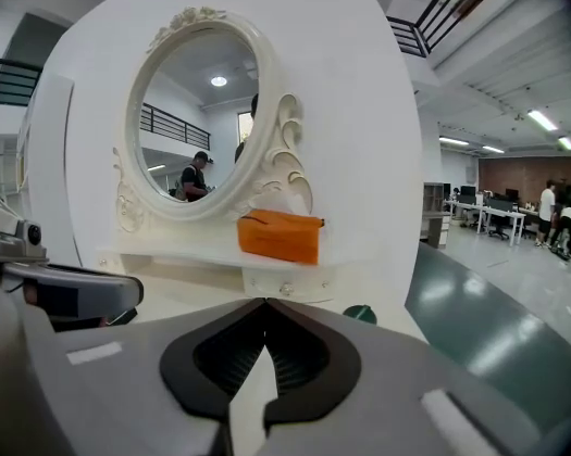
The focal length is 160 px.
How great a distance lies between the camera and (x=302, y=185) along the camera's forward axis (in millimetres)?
348

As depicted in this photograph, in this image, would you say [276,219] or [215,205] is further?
[215,205]

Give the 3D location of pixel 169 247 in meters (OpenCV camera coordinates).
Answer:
(-0.275, 0.047, 0.337)

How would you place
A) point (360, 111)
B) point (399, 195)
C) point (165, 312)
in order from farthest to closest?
point (399, 195)
point (360, 111)
point (165, 312)

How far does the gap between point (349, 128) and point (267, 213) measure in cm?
27.8

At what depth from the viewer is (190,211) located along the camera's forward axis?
38.2 centimetres

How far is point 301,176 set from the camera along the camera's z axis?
1.127ft

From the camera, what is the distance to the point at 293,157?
0.338 meters

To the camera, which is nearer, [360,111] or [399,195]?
[360,111]

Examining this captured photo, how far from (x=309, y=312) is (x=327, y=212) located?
12.93 inches

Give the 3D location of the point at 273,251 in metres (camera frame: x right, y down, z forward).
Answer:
(-0.019, 0.038, 0.265)

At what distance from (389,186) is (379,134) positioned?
5.10 inches

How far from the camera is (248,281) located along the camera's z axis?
297 mm

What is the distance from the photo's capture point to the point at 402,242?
0.411 meters

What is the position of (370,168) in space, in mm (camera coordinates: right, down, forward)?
(203, -139, 361)

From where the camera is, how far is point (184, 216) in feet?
1.269

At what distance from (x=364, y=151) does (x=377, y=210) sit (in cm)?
14.5

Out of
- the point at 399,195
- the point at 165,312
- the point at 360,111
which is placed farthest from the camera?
the point at 399,195

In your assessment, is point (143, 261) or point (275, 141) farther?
point (143, 261)

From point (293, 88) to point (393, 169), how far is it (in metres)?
0.305

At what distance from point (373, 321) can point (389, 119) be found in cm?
44.5

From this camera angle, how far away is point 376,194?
1.239 feet

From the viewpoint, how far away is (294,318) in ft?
0.257
